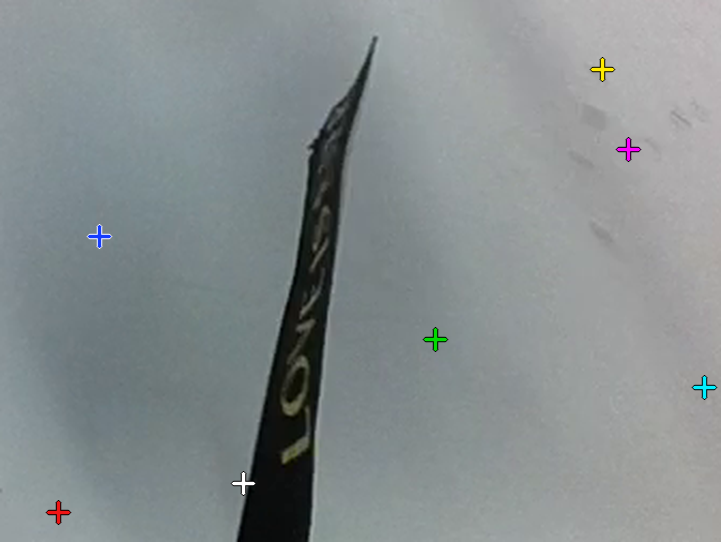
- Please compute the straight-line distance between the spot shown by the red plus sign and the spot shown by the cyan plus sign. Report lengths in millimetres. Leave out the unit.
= 181
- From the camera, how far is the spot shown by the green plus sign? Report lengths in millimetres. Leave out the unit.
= 187
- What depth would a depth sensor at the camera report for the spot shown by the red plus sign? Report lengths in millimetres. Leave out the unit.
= 187
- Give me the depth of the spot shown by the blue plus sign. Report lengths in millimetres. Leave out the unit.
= 195
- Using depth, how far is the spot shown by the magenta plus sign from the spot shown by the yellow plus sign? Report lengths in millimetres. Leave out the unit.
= 23
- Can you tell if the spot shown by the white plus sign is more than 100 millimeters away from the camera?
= yes
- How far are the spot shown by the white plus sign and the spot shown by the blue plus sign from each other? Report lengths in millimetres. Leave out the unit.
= 78
